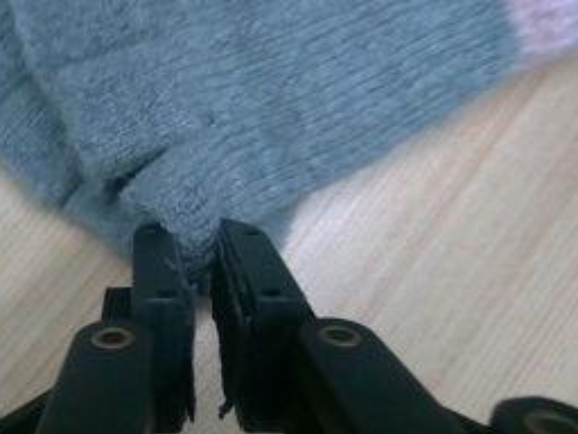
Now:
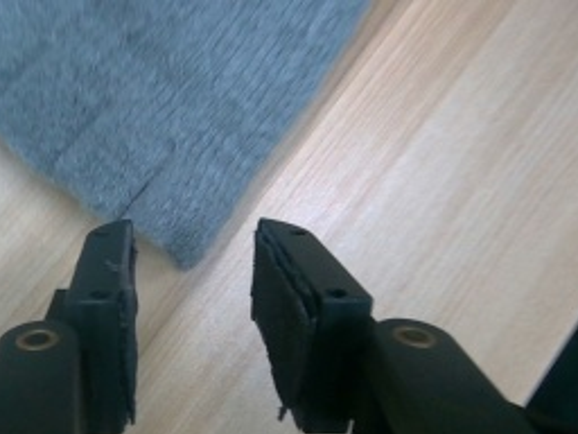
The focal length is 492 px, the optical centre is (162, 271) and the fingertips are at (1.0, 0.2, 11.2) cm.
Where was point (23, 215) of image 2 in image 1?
[17, 257]
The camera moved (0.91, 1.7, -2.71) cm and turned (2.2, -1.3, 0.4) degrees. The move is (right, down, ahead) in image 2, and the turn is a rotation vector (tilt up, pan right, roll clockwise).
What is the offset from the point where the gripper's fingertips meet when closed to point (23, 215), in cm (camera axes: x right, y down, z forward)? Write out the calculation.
Match in image 1: (17, 257)
Lens distortion: small
With the camera's turn undone = (17, 257) rotated by (-2.2, 1.3, -0.4) degrees = (29, 277)
Parallax in y = 277 - 215 = 62 px
Pixels from centre = 277 - 271 = 6 px
Depth = (focal length * move down - pixels from centre * move ahead) / parallax = (492 * 1.7 - 6 * (-2.71)) / 62 = (836.4 - (-16.26)) / 62 = 852.66 / 62 = 13.8 cm
Right of the camera = (x - centre x) * depth / focal length = (23 - 162) * 13.8 / 492 = -3.9 cm
Down from the camera = (y - centre y) * depth / focal length = (215 - 271) * 13.8 / 492 = -1.6 cm
From the fingertips = (right, down, depth) - fingertips = (-3.9, -1.6, 13.8) - (1.0, 0.2, 11.2) = (-4.9, -1.8, 2.6) cm
Would closing now pinch that exact spot? no
